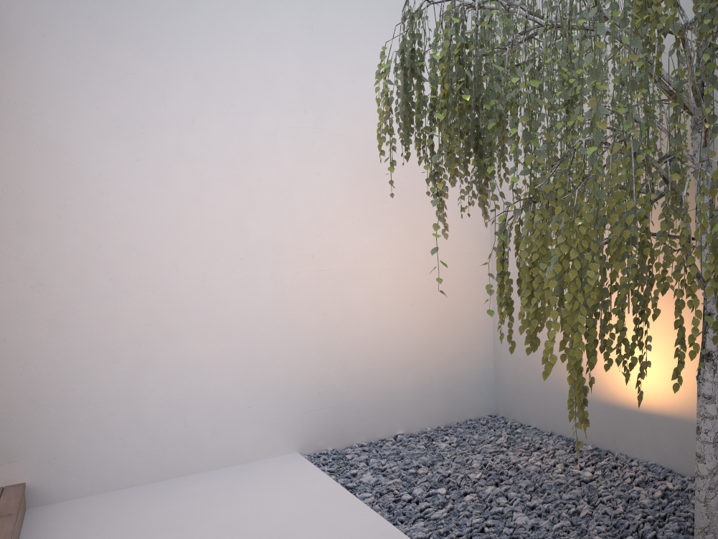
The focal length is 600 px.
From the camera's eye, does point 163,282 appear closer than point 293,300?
Yes

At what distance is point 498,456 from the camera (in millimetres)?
3423

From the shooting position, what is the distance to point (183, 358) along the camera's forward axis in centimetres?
373

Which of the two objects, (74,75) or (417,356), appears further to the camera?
(417,356)

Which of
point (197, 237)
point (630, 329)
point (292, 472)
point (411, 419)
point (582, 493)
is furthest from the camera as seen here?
point (411, 419)

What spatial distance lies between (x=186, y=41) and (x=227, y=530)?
2591 millimetres

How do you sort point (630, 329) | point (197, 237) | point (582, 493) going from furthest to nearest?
point (197, 237) > point (630, 329) > point (582, 493)

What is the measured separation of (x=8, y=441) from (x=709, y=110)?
3.48m

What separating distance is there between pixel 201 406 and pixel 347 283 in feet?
3.60

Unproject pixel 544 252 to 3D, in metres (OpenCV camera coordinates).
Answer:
(0.44, -0.04, 1.42)

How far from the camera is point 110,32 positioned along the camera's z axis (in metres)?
3.66

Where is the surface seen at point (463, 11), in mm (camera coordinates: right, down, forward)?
(315, -823, 1972)

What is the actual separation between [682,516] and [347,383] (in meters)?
2.29

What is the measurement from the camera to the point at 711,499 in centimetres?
202

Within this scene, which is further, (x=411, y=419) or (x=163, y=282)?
(x=411, y=419)

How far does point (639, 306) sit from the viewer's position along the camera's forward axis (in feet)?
4.66

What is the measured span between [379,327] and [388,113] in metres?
2.15

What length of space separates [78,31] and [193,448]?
2.25m

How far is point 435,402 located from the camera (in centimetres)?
428

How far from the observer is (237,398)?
382 centimetres

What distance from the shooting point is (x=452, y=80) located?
1.88m

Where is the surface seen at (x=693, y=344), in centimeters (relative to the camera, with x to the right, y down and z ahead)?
(75, 17, 123)

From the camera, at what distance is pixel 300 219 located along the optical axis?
156 inches
